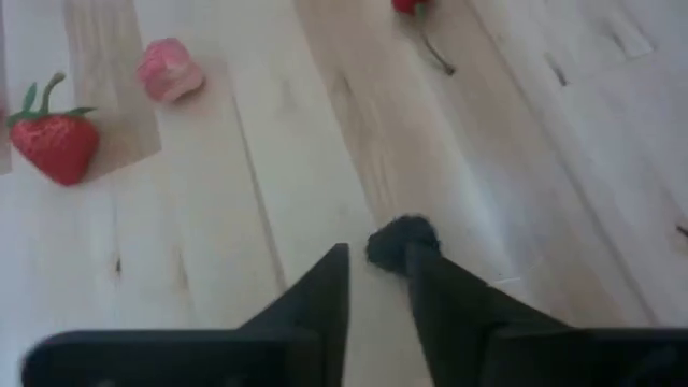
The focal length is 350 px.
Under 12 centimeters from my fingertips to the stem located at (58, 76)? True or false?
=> false
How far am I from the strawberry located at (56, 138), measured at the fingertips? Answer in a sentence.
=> Measured at the fingertips, my distance to the strawberry located at (56, 138) is 159 millimeters.
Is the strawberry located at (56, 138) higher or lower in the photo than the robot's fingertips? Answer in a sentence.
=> In the photo, the strawberry located at (56, 138) appears higher than the robot's fingertips.
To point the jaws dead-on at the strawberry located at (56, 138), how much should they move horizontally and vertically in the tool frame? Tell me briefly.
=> You'd move 144 millimeters to the left and 24 millimeters up.
